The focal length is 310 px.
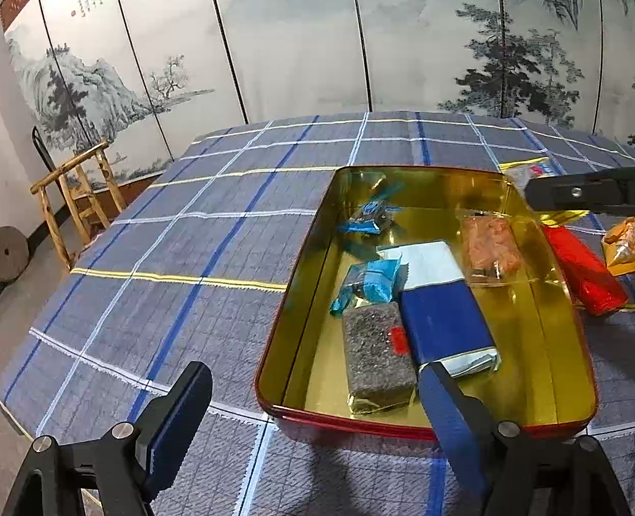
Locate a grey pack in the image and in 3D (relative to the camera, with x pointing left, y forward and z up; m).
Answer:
[376, 354], at (-0.033, 0.165, -0.053)

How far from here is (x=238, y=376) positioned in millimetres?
197

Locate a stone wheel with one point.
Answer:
(5, 254)

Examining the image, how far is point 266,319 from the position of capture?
9.17 inches

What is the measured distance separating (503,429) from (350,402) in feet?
0.35

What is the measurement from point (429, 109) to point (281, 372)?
1119 mm

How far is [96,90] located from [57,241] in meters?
0.81

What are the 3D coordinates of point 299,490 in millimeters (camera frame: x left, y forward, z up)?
(10, 135, -125)

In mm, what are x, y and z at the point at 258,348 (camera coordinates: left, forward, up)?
(42, 213, -64)

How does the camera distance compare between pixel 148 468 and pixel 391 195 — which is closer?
pixel 148 468

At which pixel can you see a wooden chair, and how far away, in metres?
(74, 191), 0.993 metres

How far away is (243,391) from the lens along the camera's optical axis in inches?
7.42

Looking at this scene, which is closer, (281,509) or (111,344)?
(281,509)

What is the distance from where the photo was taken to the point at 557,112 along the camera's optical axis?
0.84m

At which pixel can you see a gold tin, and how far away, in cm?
[343,420], 12.4 cm

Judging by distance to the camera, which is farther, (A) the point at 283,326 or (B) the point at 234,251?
(B) the point at 234,251

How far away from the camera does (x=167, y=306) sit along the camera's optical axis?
0.853ft

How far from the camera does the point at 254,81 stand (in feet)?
3.47

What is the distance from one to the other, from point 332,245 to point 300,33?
1013 mm

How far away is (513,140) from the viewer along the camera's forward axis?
1.441ft

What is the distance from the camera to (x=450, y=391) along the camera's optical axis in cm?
8.7
